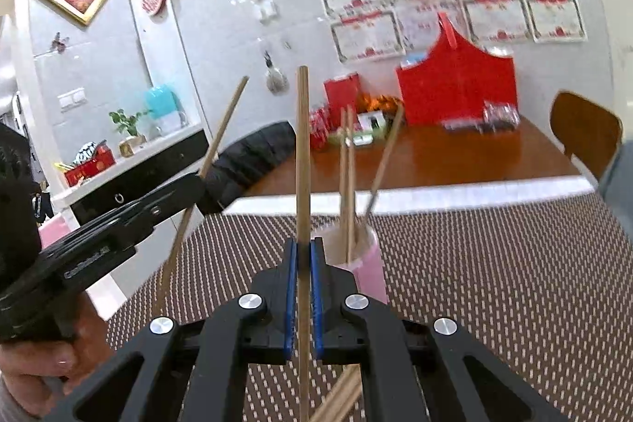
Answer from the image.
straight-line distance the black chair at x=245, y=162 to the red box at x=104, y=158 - 715 mm.
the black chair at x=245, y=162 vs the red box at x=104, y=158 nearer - The black chair.
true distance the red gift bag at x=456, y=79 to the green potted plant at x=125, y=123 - 1494 mm.
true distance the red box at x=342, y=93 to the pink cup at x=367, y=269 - 868 mm.
